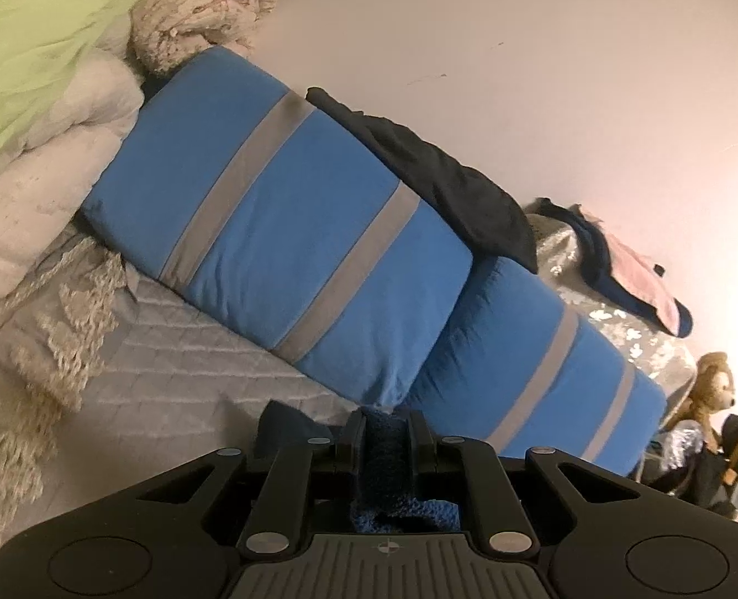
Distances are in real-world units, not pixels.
Straight-line distance, the point at [514, 19] to the point at [169, 73]? Round it. -> 73 cm
Is the point at [226, 192] nearer than 80 cm to the camera or not? Yes or no? -> yes
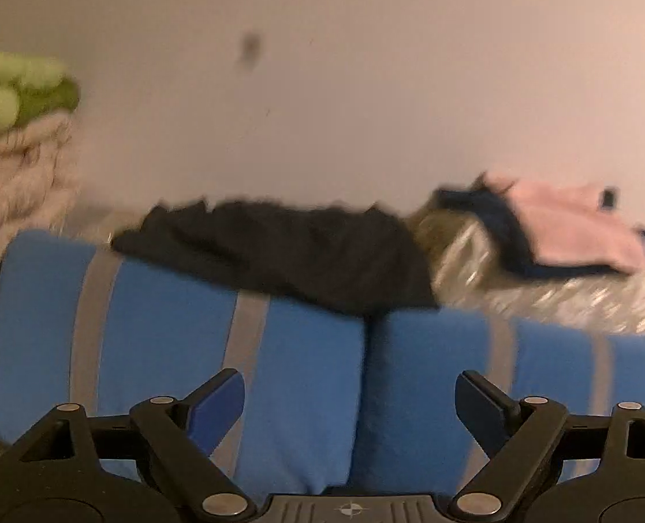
Straight-line distance, the point at [79, 343] to the point at [178, 36]? Round it. -> 60 cm
Is the point at [504, 312] nearer than 200 cm to the camera or not? Yes or no? -> yes
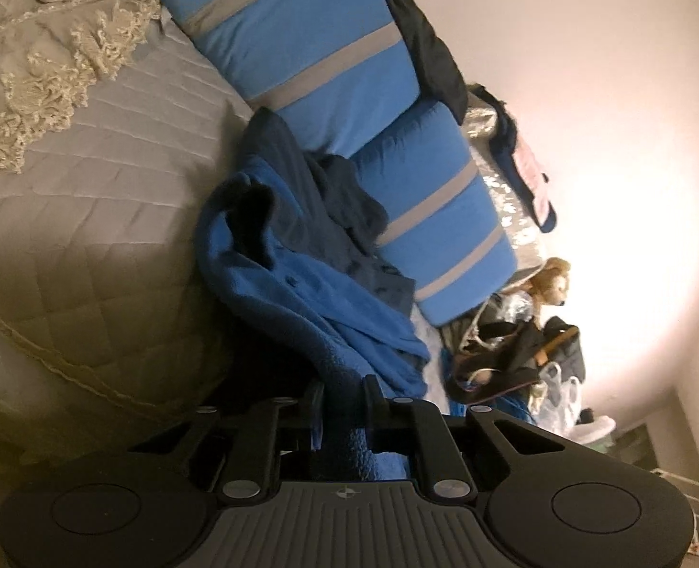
Straight-line distance, the point at [474, 129] to the point at [62, 355]? Round it. -> 90 cm
Is the point at [469, 251] nearer than 110 cm to the camera or not? Yes or no? -> yes
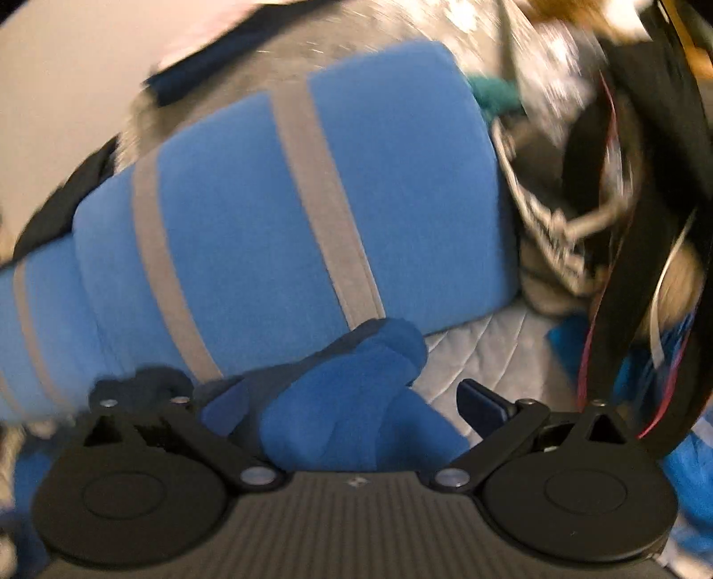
Straight-line distance, the point at [435, 302] to the point at [214, 538]? Round it. -> 32 cm
Is the point at [580, 225] nearer than 13 cm to the camera or not? Yes or no? -> no
